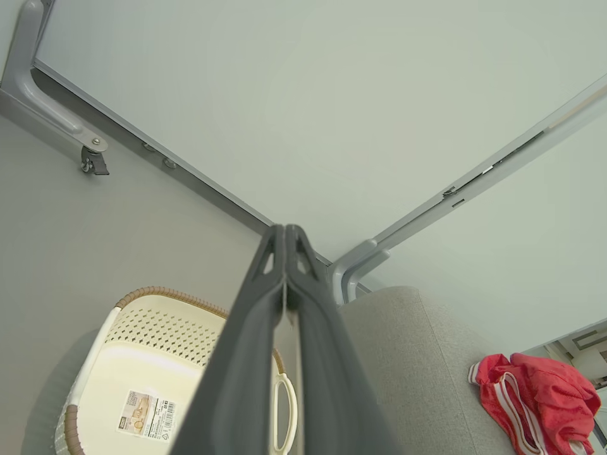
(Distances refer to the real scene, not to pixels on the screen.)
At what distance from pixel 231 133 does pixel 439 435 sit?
699mm

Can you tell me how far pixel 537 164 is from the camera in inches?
31.93

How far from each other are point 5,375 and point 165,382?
0.223m

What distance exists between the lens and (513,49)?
0.631 metres

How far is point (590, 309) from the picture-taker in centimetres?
123.0

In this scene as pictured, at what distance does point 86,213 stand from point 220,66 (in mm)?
406

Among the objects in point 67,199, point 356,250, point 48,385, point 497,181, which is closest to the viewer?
point 48,385

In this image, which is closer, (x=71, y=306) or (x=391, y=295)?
(x=71, y=306)

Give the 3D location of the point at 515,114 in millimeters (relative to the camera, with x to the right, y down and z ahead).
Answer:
(478, -257, 723)

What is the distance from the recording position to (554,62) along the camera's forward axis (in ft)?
2.132

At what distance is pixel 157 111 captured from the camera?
673 mm

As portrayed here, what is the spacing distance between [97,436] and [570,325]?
63.65 inches

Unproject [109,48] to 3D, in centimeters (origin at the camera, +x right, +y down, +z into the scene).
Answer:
(-39.6, -36.9, 58.2)

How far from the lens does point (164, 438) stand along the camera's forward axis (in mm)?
462

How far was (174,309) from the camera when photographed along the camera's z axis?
463mm

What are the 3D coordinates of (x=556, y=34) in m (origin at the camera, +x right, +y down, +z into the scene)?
(0.499, -0.381, 0.614)

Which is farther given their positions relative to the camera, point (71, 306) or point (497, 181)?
point (497, 181)

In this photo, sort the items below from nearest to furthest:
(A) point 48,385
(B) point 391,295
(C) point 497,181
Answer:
(A) point 48,385 → (B) point 391,295 → (C) point 497,181

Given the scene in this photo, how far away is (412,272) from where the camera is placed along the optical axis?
1061 mm

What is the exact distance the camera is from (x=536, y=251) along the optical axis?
1011 mm

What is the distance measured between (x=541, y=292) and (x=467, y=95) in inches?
33.19

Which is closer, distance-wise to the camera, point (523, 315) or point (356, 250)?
point (356, 250)

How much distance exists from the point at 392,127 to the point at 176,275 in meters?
0.589
